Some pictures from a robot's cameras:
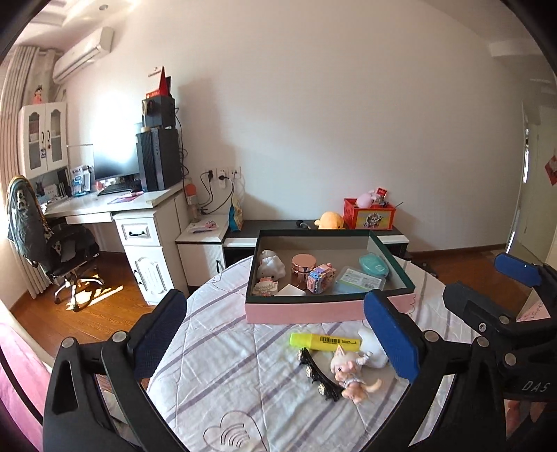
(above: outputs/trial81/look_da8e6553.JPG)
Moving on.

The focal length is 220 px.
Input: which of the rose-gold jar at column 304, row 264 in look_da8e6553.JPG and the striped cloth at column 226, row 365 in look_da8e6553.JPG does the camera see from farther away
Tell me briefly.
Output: That would be the rose-gold jar.
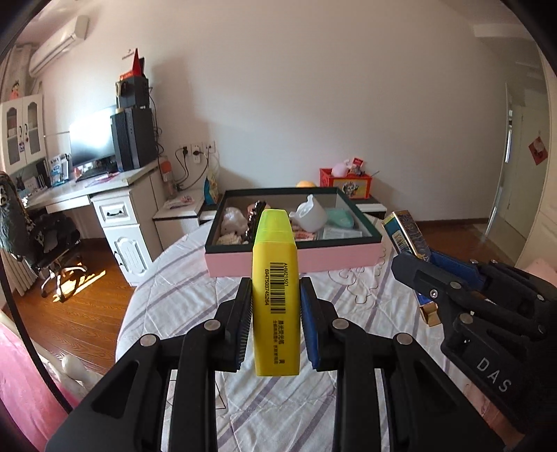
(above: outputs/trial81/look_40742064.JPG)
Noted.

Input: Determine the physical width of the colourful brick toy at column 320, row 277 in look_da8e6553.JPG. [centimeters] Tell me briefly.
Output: 6.0 cm
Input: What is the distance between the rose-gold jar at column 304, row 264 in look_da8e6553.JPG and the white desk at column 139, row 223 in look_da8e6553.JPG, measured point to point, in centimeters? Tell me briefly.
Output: approx 98.1 cm
